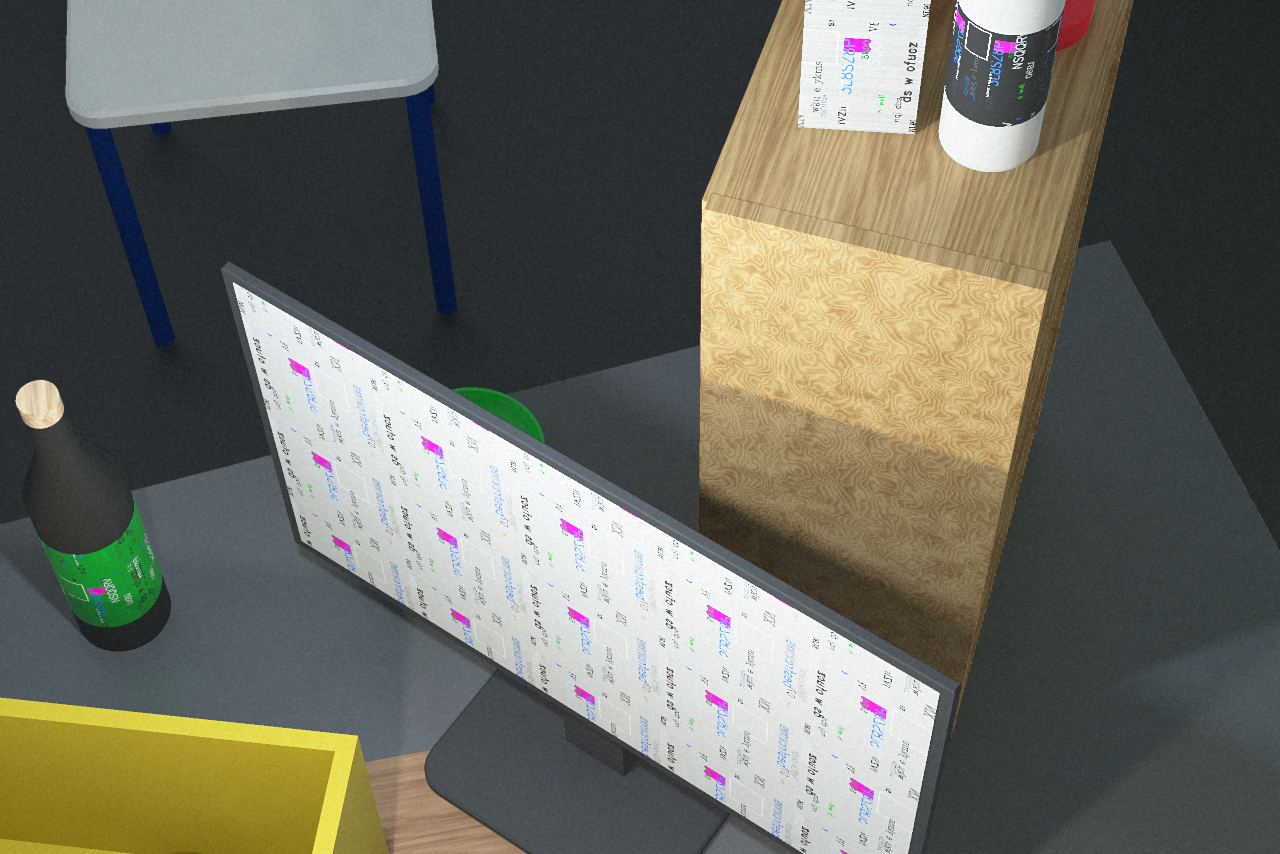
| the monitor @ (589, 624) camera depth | 1.55 metres |
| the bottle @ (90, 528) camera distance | 1.67 metres |
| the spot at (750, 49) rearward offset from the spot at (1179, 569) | 1.47 metres |
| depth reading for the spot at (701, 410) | 1.52 metres |
